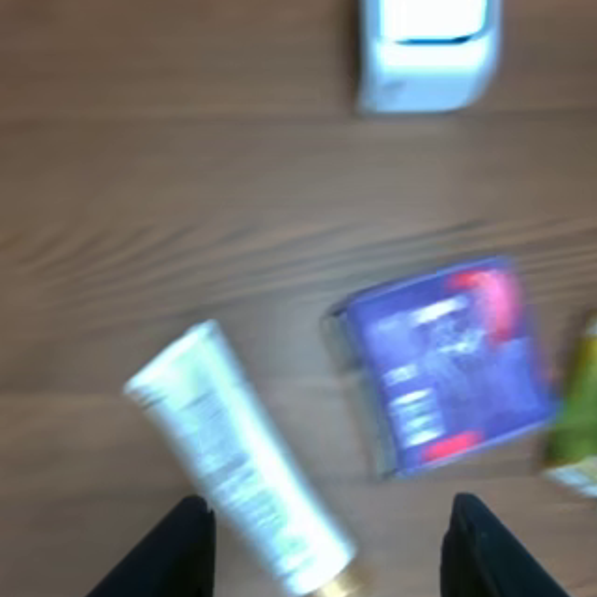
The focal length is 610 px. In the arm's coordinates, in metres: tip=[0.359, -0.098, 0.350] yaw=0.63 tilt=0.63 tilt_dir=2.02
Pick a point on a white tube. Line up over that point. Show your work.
White tube: pixel (191, 388)
Where the gripper would land: (254, 438)
Error right in the picture ≈ -0.044 m
Error up in the picture ≈ 0.032 m
Picture right, in the arm's axes = (cos(yaw), sin(yaw)) = (cos(0.63), sin(0.63)) = (0.808, 0.589)
Picture up, in the arm's axes = (-sin(yaw), cos(yaw)) = (-0.589, 0.808)
Move = error right * picture right + error up * picture up = -0.044 * (0.808, 0.589) + 0.032 * (-0.589, 0.808) = (-0.054, 0.000) m
Goal = tip + move = (0.359, -0.098) + (-0.054, 0.000) = (0.305, -0.098) m
Length of the move = sqrt((-0.054)^2 + 0.000^2) = 0.054 m
Lined up before moving (within 0.02 m)? 0.054 >= 0.02, so no
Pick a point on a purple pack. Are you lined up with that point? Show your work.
Purple pack: pixel (439, 327)
Where the gripper would land: (254, 438)
Error right in the picture ≈ 0.122 m
Error up in the picture ≈ 0.076 m
Picture right, in the arm's axes = (cos(yaw), sin(yaw)) = (cos(0.63), sin(0.63)) = (0.808, 0.589)
Picture up, in the arm's axes = (-sin(yaw), cos(yaw)) = (-0.589, 0.808)
Move = error right * picture right + error up * picture up = 0.122 * (0.808, 0.589) + 0.076 * (-0.589, 0.808) = (0.054, 0.133) m
Goal = tip + move = (0.359, -0.098) + (0.054, 0.133) = (0.413, 0.035) m
Length of the move = sqrt(0.054^2 + 0.133^2) = 0.144 m
Lined up (within 0.02 m)? 0.144 >= 0.02, so no
